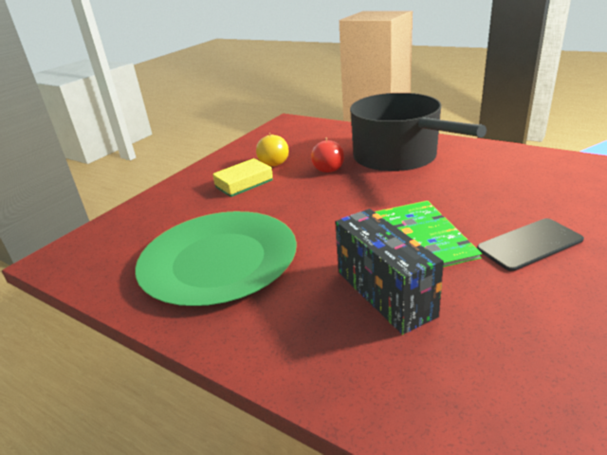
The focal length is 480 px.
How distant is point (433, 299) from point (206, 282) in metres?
0.35

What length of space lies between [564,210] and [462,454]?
54.2cm

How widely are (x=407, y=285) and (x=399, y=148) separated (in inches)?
19.42

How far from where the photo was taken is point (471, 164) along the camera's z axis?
103.9 centimetres

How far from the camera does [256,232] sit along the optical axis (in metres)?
0.86

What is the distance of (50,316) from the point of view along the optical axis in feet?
5.93

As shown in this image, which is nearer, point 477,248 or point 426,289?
point 426,289

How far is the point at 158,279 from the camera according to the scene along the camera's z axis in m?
0.77

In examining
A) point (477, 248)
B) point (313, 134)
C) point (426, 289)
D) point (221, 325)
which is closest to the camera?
point (426, 289)

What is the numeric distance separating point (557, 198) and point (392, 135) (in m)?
0.34

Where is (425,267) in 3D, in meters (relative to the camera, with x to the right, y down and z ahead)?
(0.151, 0.050, 0.590)

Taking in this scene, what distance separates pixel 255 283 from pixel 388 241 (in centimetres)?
21.6

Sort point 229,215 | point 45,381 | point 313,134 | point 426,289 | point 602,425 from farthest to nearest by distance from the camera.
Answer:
point 45,381 > point 313,134 > point 229,215 > point 426,289 > point 602,425

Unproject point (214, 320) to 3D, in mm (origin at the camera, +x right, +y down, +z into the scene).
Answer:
(-128, 135, 686)

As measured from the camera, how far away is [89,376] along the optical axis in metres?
1.53

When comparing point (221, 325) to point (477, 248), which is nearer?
point (221, 325)

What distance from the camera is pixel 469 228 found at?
0.83 metres

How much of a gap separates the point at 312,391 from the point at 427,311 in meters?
0.19

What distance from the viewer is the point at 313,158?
1.05 meters

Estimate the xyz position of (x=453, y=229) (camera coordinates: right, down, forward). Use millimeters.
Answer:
(256, 4, 812)

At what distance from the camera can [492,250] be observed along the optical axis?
29.72 inches

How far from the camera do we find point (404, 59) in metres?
2.37

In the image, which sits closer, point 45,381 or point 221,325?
point 221,325
